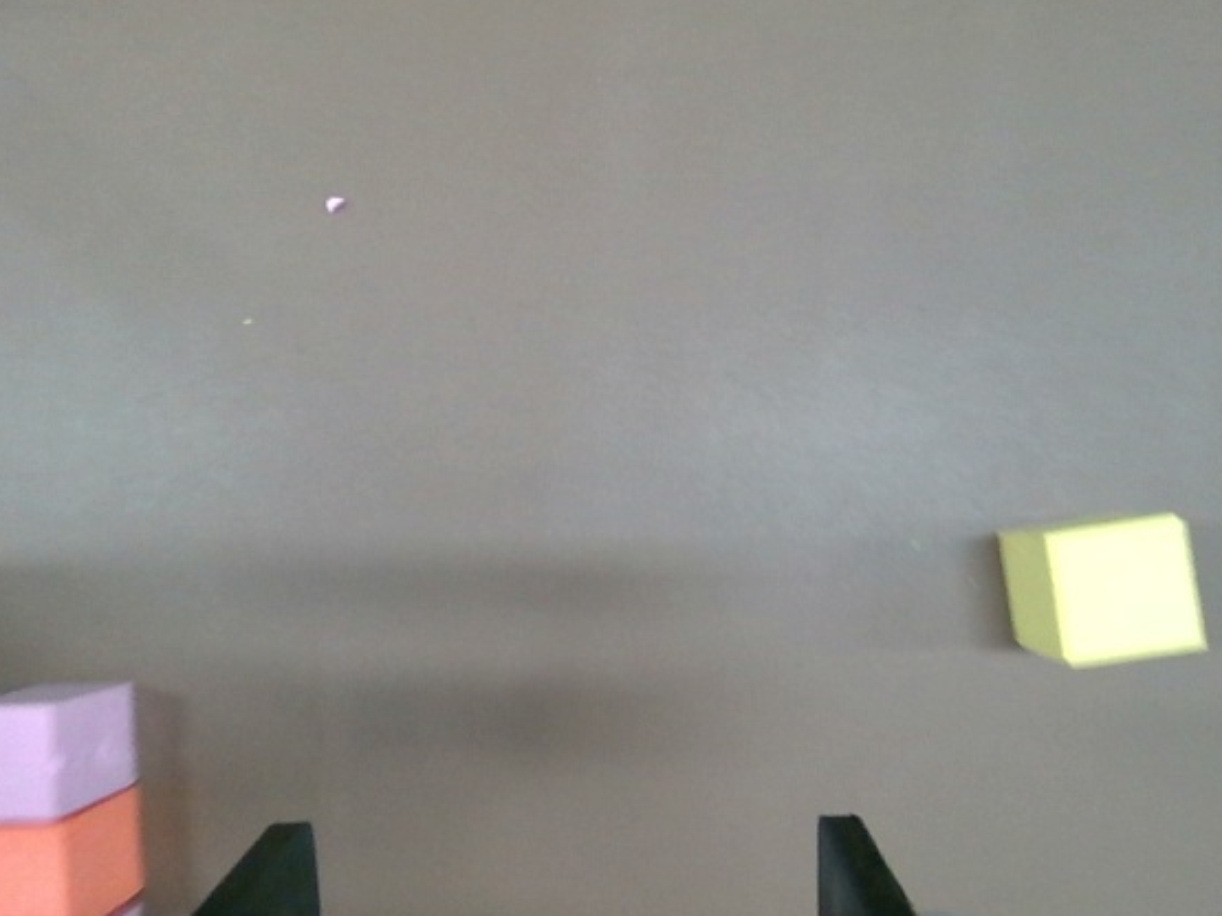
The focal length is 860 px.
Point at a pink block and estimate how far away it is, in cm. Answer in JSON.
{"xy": [40, 751], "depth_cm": 43.2}
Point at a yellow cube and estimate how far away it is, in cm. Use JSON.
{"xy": [1102, 593], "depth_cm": 37.5}
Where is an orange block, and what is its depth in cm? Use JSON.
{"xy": [36, 879], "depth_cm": 43.5}
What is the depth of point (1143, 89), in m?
0.429
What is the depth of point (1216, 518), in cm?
43.1
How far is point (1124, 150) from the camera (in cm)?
43.1
